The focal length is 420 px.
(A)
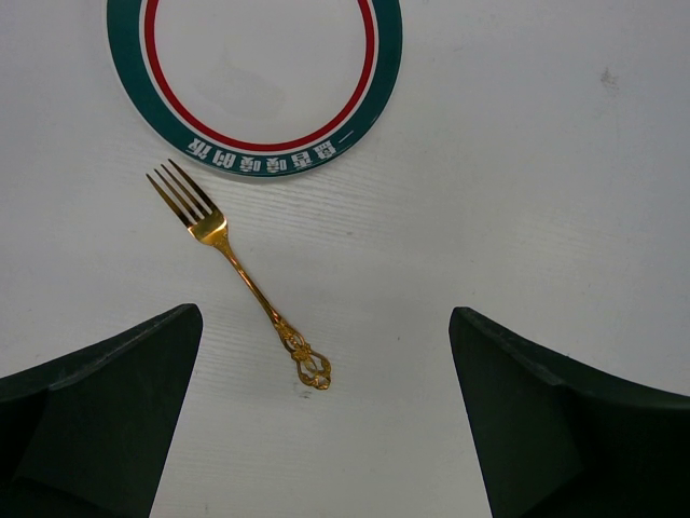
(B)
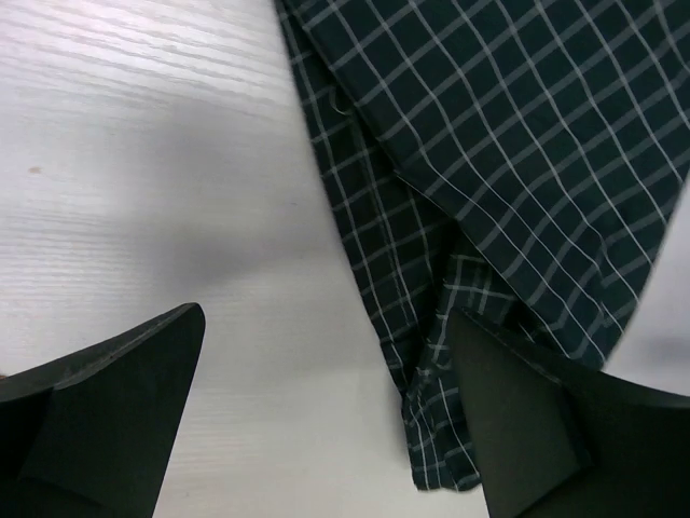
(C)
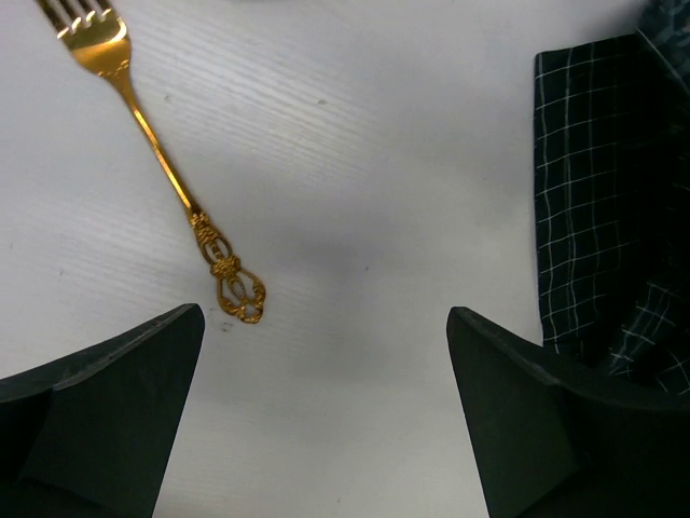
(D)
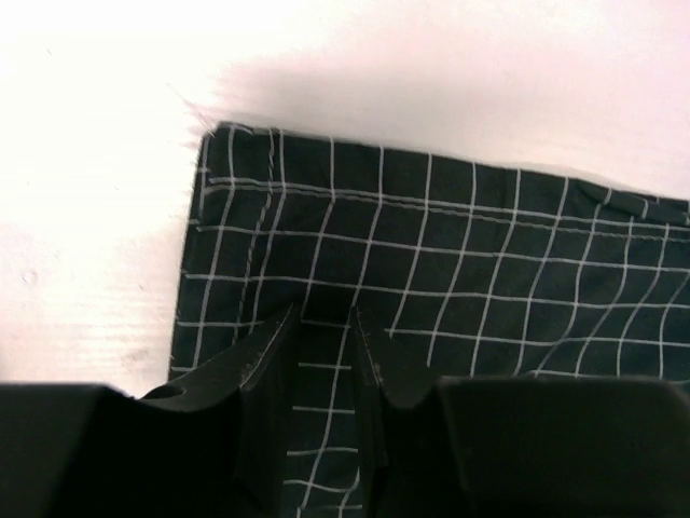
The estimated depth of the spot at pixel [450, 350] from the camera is 6.4 inches.
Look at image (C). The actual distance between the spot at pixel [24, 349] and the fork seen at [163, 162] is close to 4.7 inches.
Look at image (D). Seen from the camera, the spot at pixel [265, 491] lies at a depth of 3.6 inches.
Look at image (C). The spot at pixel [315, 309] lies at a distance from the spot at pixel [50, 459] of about 6.8 inches.
